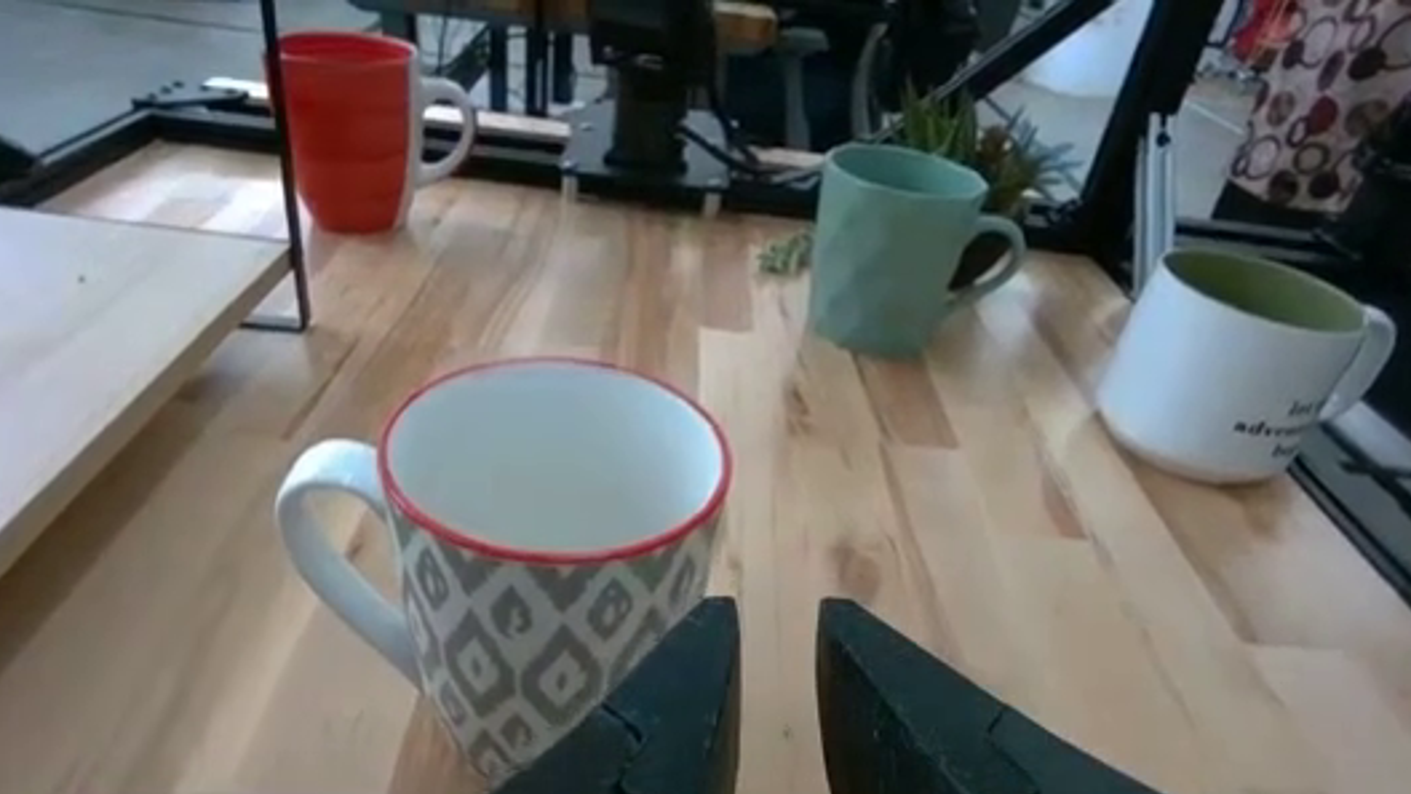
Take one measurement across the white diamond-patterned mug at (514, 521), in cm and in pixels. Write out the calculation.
True size ≈ 10.7 cm
Edge pixels: (375, 648), (663, 386)
Apparent size = √((663 − 375)² + (648 − 386)²) = 389 px
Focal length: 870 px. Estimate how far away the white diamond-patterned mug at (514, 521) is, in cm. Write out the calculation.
Depth = focal length × true size / apparent size = 870 × 10.7 / 389 = 23.9 cm
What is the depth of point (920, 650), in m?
0.089
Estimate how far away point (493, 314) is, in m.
0.484
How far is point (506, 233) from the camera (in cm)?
57.8
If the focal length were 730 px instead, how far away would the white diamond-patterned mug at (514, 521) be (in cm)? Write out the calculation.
Depth = focal length × true size / apparent size = 730 × 10.7 / 389 = 20.1 cm
